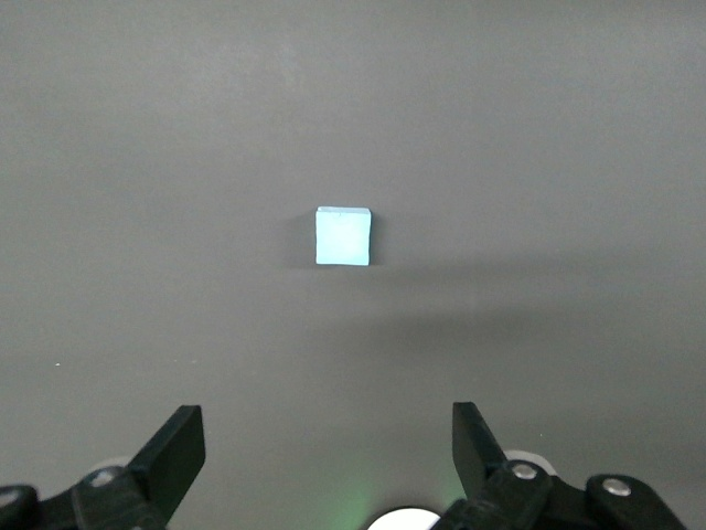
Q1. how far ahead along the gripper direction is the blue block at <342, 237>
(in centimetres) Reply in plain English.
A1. Moving straight along its axis, the tool tip reaches the level of the blue block at <342, 237> after 33 cm.

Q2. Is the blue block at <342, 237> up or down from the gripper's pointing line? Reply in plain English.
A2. In the end effector's frame, the vertical direction toward the blue block at <342, 237> is up.

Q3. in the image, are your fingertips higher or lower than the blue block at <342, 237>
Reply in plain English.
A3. In the image, the fingertips appear lower than the blue block at <342, 237>.

